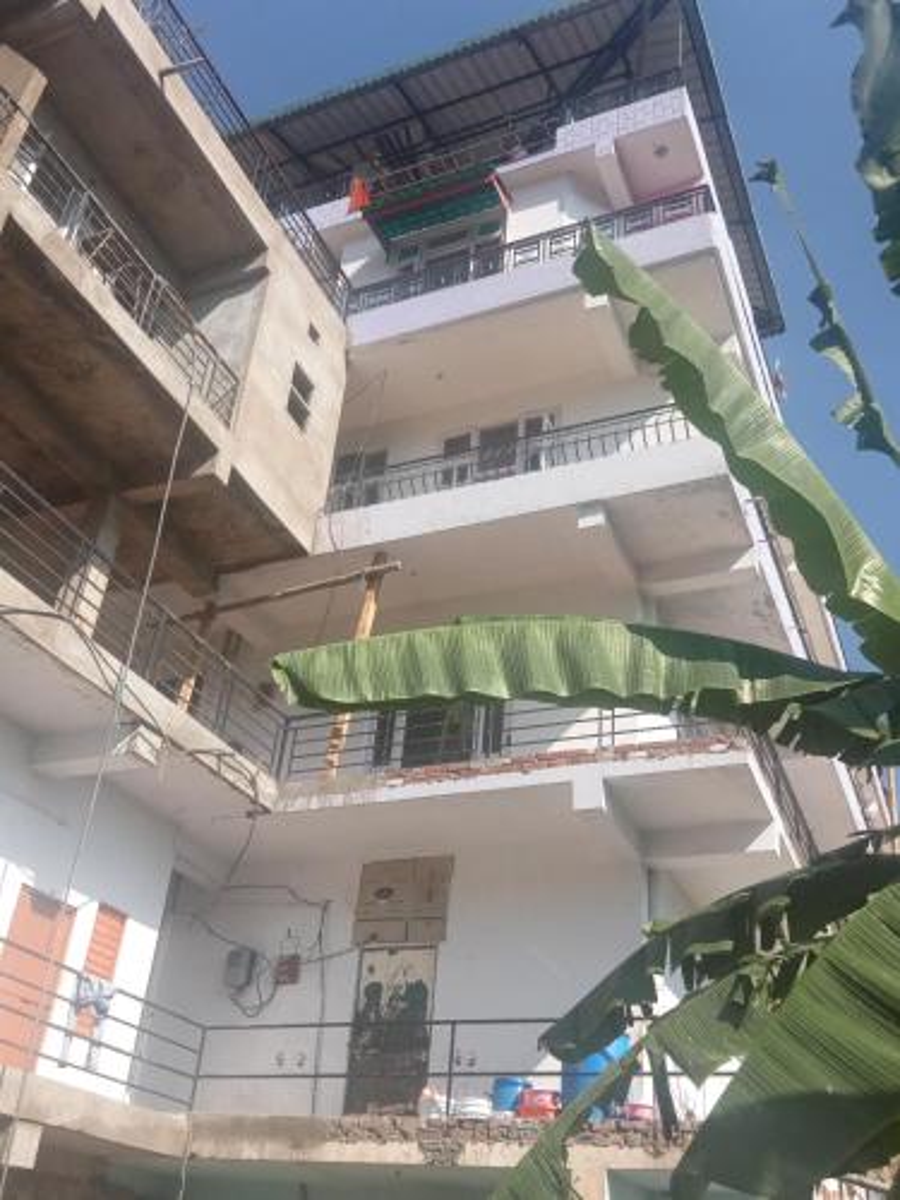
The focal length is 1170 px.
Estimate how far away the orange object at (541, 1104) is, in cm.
1005.5
